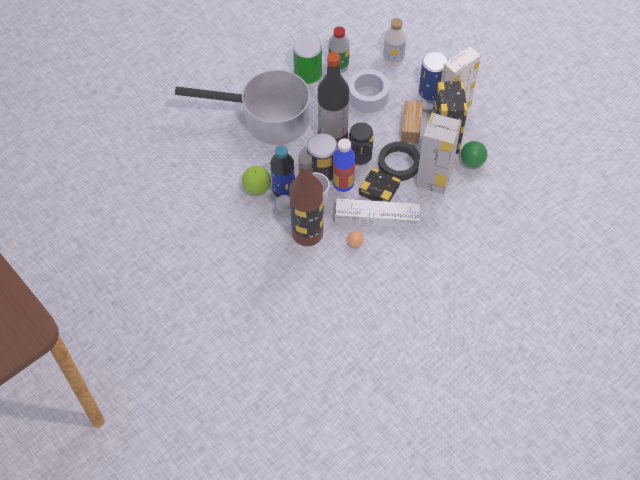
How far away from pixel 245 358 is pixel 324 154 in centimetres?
52.4

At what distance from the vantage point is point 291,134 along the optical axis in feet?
8.102

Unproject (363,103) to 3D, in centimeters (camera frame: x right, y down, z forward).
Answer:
(11.2, -35.0, 251.5)

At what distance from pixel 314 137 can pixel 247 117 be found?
20.1cm

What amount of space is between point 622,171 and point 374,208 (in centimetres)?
63.7

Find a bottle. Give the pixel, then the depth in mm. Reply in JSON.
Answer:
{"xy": [333, 101], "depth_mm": 2326}

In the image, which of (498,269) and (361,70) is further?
(361,70)

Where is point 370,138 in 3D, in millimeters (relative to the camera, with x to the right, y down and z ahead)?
(123, -246, 2380)

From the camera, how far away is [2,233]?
2.361 meters

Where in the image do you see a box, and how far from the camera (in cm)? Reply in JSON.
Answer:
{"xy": [379, 186], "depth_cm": 238.9}

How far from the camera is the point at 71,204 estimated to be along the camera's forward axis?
7.884 feet

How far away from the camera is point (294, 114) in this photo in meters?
2.539

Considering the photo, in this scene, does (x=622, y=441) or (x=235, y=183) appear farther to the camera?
(x=235, y=183)

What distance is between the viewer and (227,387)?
215.1cm

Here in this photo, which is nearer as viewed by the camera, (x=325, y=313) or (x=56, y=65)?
(x=325, y=313)

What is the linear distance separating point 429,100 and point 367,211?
40.3 cm

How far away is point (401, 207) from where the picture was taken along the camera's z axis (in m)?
2.351

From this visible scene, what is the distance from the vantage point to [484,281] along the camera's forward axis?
89.94 inches

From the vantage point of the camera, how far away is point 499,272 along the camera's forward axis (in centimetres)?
229.7
